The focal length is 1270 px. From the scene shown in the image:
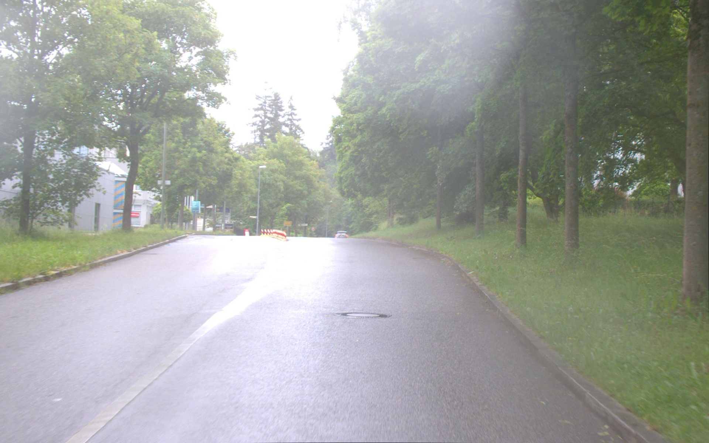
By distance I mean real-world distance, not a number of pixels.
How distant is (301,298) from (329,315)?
2679 mm

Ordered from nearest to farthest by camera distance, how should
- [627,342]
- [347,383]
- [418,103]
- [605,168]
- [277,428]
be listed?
[277,428] → [347,383] → [627,342] → [605,168] → [418,103]

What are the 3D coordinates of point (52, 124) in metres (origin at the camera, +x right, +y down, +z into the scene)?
(-9.09, -2.80, 38.47)

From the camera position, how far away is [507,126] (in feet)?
142

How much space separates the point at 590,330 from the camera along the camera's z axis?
1285 centimetres

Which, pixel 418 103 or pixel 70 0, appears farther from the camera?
pixel 418 103

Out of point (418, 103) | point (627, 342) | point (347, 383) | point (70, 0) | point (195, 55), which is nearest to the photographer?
point (347, 383)

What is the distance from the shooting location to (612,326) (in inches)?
537

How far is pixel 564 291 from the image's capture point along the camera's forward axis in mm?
18992

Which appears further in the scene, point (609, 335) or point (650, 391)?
point (609, 335)

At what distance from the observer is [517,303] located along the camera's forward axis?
1735cm

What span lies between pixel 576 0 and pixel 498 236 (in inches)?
722

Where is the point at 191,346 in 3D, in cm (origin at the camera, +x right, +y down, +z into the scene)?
(-161, 129, 1269)

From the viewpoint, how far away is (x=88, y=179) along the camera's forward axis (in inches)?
1597

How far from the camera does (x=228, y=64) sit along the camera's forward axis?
169 ft

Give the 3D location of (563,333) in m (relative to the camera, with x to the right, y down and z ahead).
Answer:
(2.15, 1.18, 12.87)

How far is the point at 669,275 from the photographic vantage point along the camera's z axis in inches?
726

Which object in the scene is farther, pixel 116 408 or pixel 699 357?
pixel 699 357

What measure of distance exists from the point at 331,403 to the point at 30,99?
32219 mm

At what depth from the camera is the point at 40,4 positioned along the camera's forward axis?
133ft

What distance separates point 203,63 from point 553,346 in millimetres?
39000

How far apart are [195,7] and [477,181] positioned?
13985 millimetres

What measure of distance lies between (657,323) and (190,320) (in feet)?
18.1
